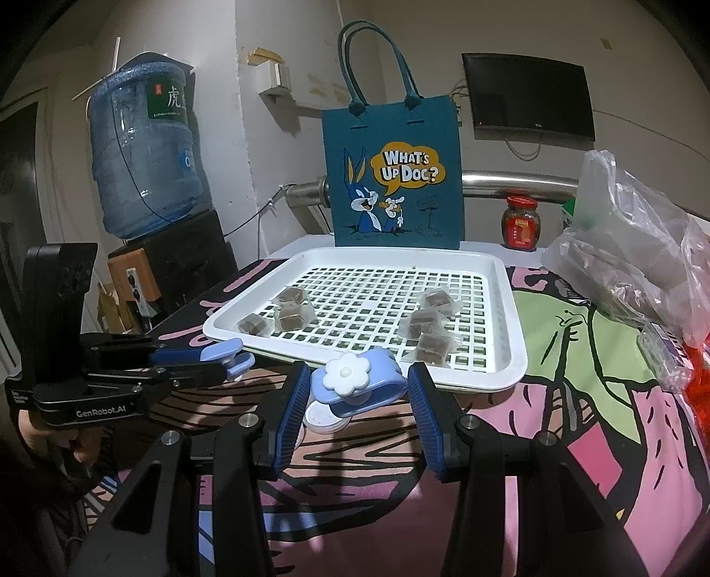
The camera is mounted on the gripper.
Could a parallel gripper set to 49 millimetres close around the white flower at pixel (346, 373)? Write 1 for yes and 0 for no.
1
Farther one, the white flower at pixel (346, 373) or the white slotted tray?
The white slotted tray
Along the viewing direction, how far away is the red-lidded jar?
431 millimetres
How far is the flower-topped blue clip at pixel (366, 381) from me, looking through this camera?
111 millimetres
